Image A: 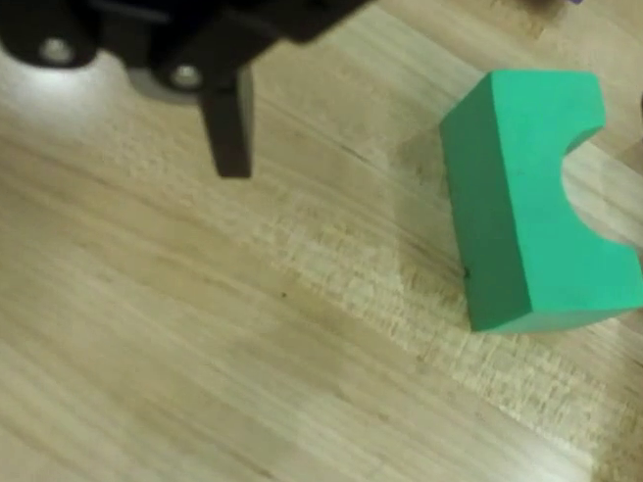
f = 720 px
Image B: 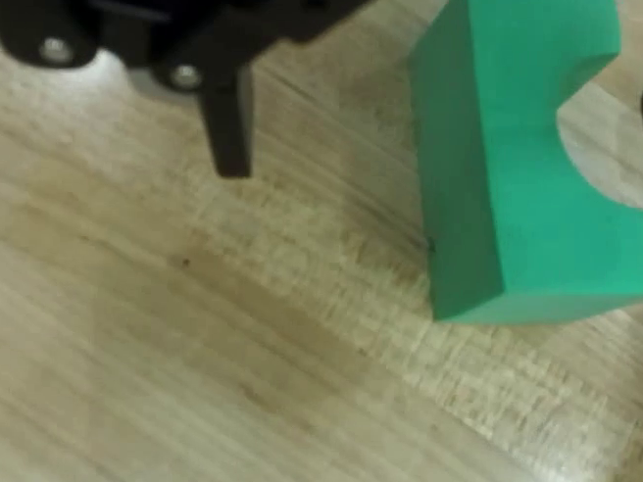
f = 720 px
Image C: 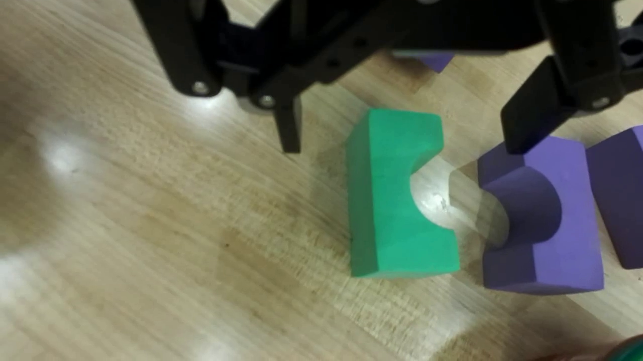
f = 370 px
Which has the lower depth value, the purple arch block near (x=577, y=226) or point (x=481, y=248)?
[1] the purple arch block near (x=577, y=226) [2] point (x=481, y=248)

1

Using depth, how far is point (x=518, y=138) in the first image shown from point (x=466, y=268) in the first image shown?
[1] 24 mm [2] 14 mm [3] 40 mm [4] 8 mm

3

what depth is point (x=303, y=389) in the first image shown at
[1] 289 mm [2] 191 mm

2

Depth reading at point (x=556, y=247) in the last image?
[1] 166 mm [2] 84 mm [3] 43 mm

1

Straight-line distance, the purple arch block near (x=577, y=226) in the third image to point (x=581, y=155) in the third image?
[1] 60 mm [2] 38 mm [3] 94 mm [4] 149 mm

2

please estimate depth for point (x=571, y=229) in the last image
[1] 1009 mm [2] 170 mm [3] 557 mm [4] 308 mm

2

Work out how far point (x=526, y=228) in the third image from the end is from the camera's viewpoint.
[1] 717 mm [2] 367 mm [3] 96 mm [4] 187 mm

4

